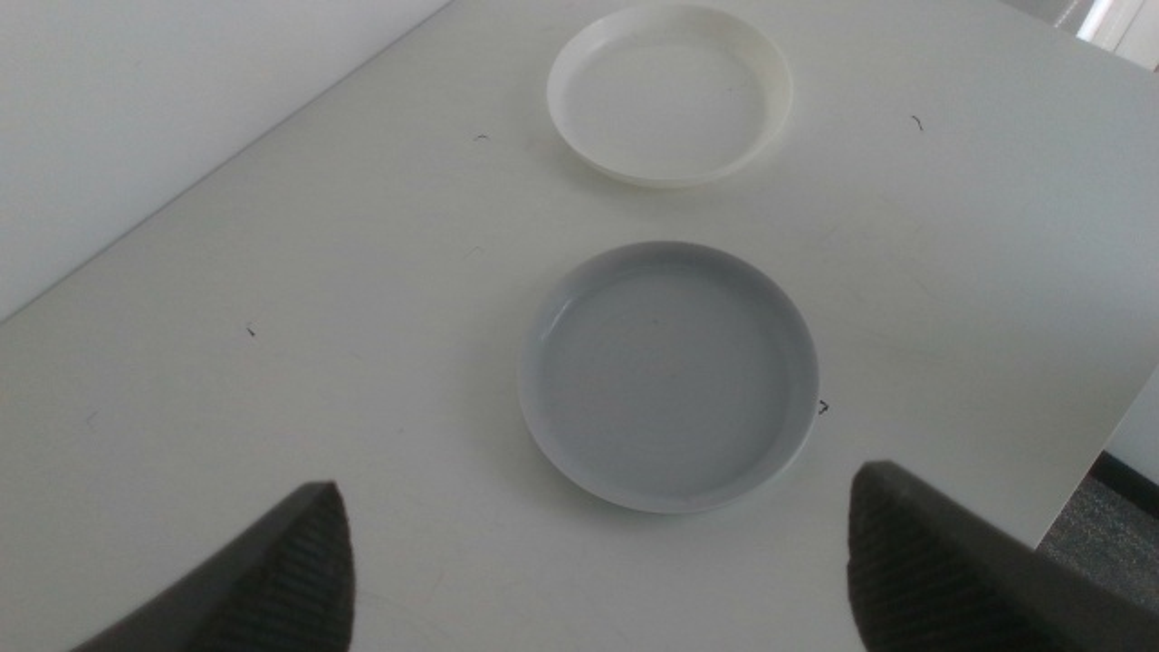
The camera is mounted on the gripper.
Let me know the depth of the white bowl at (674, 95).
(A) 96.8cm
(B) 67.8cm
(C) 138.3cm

B

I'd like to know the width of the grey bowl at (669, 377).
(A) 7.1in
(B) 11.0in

A

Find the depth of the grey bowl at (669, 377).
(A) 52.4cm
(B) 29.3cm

A

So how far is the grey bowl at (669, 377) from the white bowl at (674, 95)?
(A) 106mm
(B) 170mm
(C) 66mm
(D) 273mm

D

